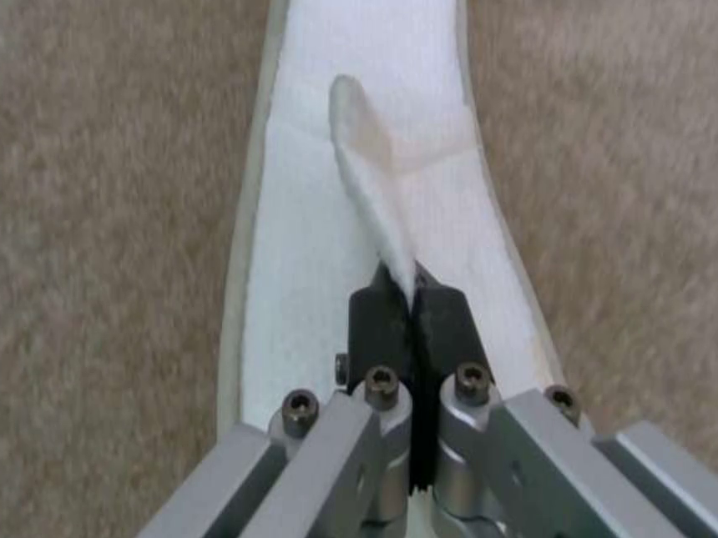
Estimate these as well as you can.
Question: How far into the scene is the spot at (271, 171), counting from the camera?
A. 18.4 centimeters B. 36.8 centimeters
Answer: A

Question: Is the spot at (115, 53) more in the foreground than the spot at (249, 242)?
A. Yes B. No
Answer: B

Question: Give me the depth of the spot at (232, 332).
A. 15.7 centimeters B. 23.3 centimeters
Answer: A

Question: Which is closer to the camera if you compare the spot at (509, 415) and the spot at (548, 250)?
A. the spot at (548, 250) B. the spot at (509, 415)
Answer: B

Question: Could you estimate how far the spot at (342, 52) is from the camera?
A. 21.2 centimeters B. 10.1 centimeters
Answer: A

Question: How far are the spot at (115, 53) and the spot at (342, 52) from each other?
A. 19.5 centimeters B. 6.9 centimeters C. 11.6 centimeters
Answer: C

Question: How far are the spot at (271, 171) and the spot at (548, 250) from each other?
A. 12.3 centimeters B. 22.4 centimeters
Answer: A

